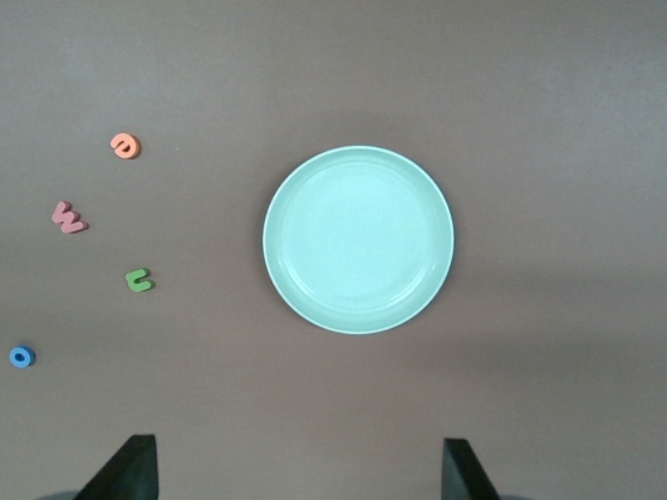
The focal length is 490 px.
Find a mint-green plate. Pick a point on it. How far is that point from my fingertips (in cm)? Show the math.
Where the fingertips would meet: at (303, 449), depth ≈ 16.4 cm
Mint-green plate: at (359, 222), depth ≈ 52.0 cm
Ahead = object depth − fingertip depth = 52.0 − 16.4 = 35.6 cm
Right of the fingertips ≈ 3.6 cm
Down from the fingertips ≈ -11.2 cm
Total distance = √(ahead² + right² + down²) = √(35.6² + 3.6² + (-11.2)²) = 37.5 cm
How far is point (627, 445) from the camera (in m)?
0.572
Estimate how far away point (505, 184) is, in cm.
51.2
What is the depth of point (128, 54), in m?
0.494
